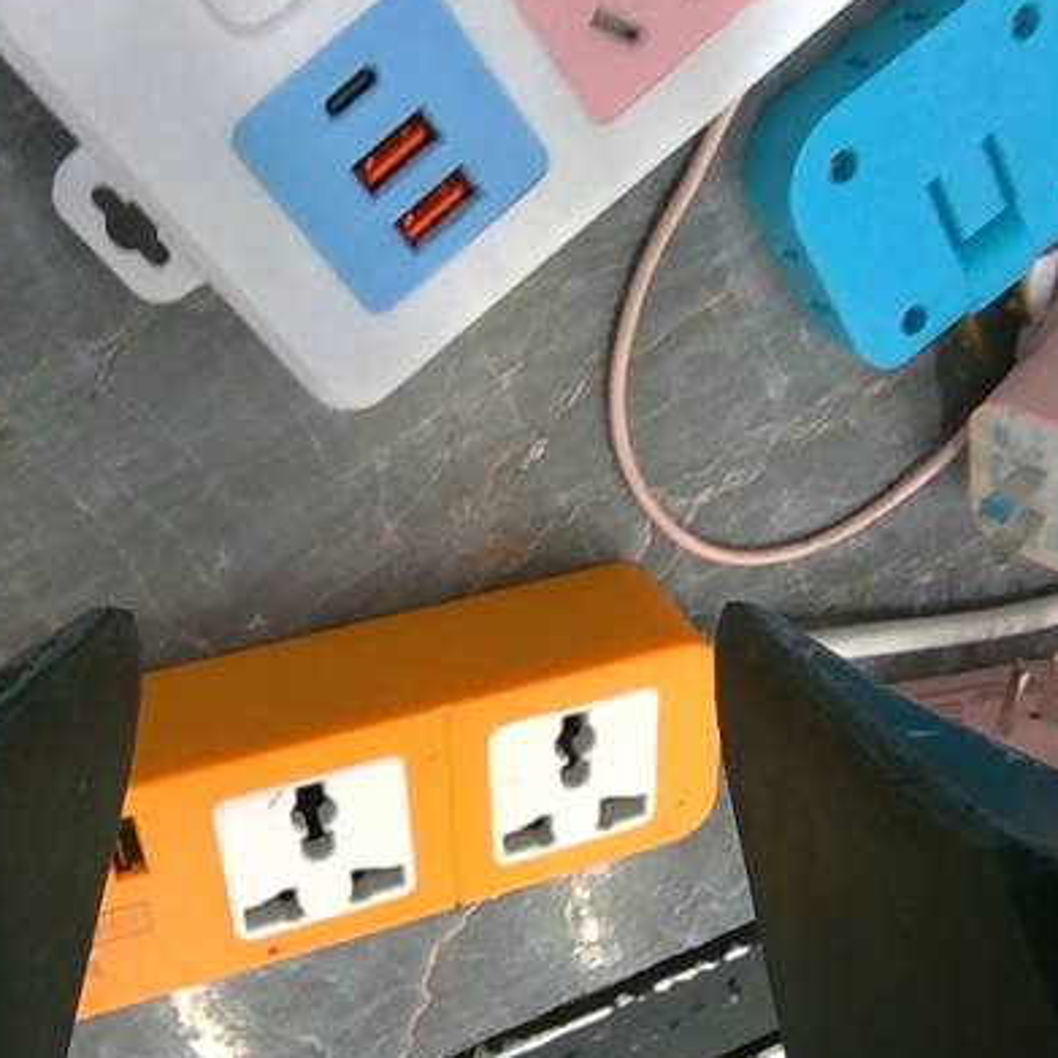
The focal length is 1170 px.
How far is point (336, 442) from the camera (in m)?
0.209
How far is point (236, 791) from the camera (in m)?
0.195
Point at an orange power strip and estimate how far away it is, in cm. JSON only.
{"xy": [409, 783], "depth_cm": 20.7}
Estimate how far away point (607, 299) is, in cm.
21.4
